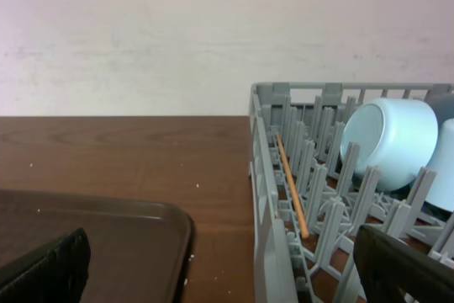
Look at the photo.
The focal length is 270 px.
Laterally, the tray at 3,221 lies away from the gripper tips by 265 millimeters left.
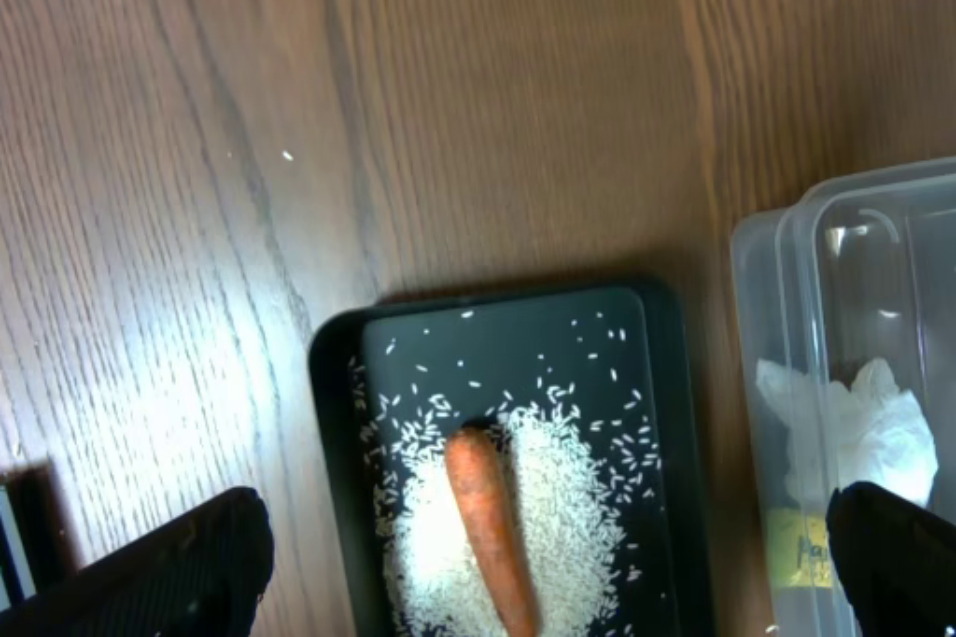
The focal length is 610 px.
Laterally, the black tray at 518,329 lies away from the gripper tips by 15 millimeters left.
